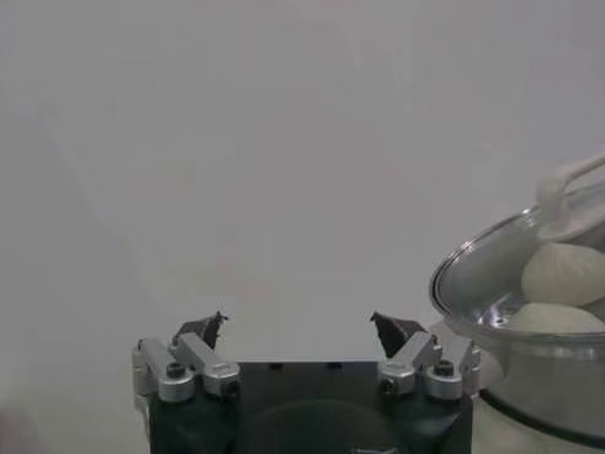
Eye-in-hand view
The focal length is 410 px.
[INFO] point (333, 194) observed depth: 0.607 m
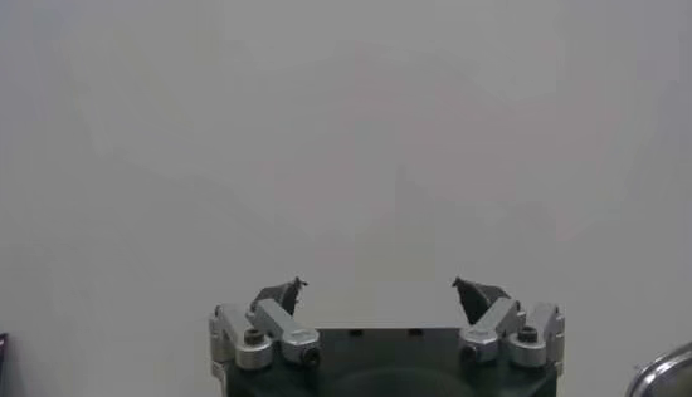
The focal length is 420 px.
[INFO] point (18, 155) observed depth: 0.715 m
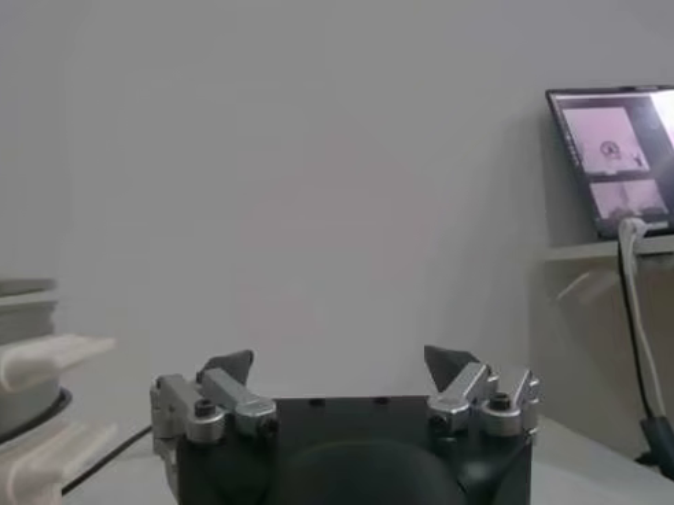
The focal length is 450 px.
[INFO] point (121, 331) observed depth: 0.597 m
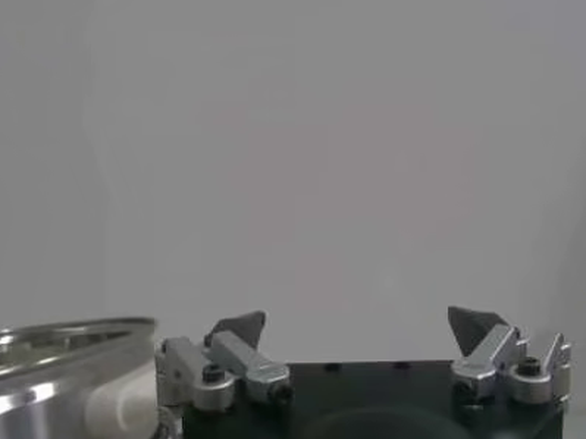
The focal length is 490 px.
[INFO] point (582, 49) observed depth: 0.611 m
